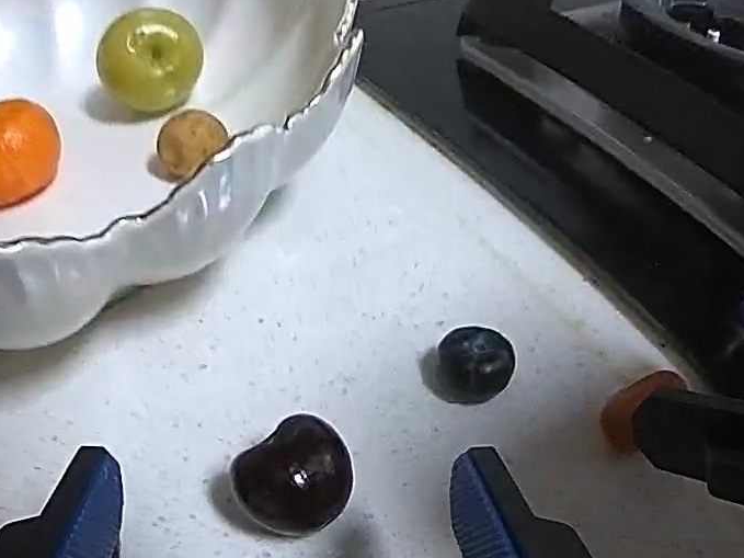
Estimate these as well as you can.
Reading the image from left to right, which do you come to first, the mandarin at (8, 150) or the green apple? The mandarin.
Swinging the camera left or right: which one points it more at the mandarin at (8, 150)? Left.
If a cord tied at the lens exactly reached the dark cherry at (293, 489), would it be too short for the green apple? Yes.
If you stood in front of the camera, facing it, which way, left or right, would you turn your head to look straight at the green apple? Right.
